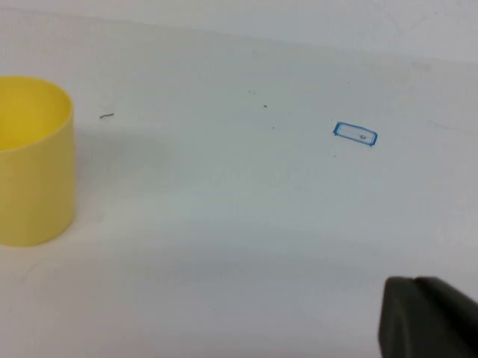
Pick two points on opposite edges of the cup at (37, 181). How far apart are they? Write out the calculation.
Physical span ≈ 10.4 cm
Edges: (37, 78), (37, 244)
Span in the image = 244 - 78 = 166 px
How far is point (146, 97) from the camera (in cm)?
42.1
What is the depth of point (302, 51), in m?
0.522
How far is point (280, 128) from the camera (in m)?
0.411
